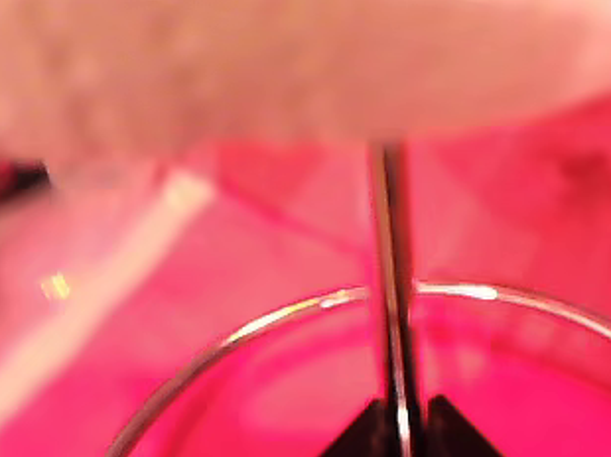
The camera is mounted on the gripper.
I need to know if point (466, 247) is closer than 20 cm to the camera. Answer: No
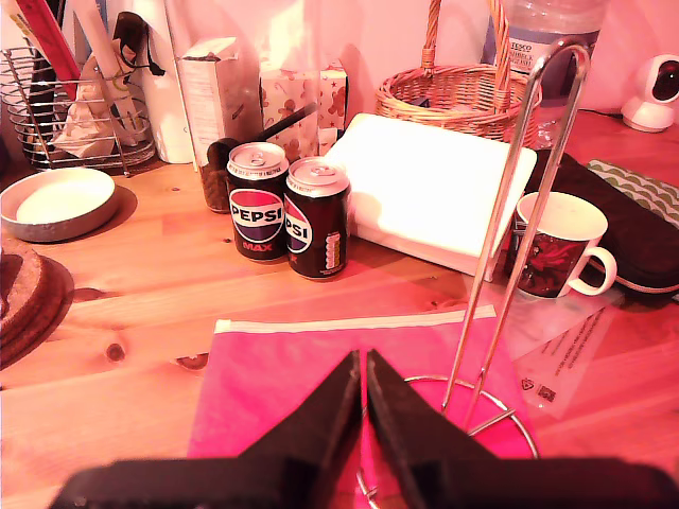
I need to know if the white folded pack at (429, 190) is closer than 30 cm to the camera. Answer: No
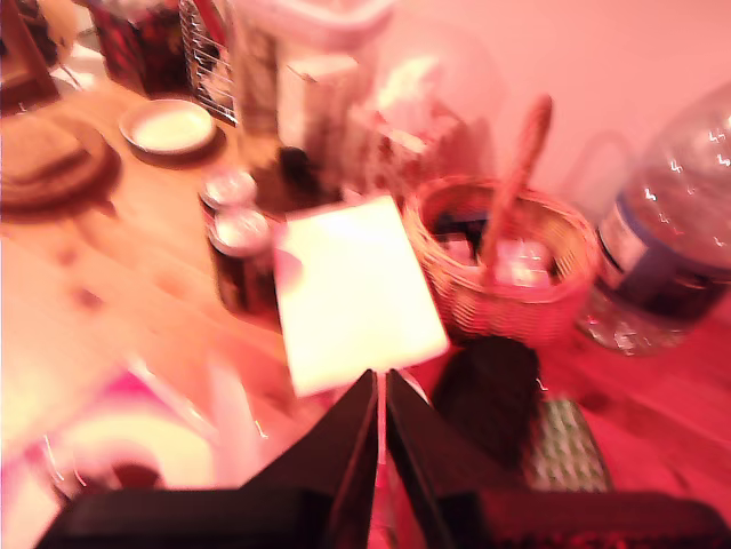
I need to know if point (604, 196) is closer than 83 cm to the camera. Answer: Yes
